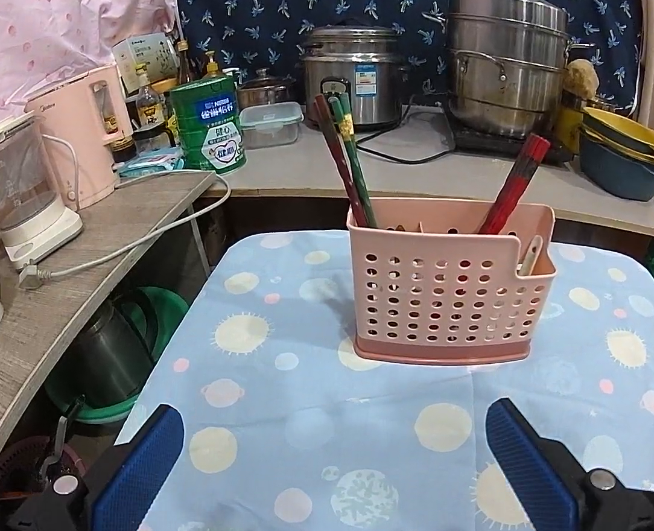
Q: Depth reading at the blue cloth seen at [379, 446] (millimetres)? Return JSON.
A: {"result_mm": 283}
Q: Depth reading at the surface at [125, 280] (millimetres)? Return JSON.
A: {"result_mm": 636}
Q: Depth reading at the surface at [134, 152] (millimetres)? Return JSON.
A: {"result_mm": 898}
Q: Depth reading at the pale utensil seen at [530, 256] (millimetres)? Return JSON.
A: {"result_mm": 324}
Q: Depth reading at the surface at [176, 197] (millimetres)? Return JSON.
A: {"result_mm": 569}
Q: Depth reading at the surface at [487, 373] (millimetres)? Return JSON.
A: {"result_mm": 327}
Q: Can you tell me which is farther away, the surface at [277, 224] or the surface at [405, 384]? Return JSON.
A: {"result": "surface at [277, 224]"}
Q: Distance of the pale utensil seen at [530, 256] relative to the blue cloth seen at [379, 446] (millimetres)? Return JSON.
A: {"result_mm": 228}
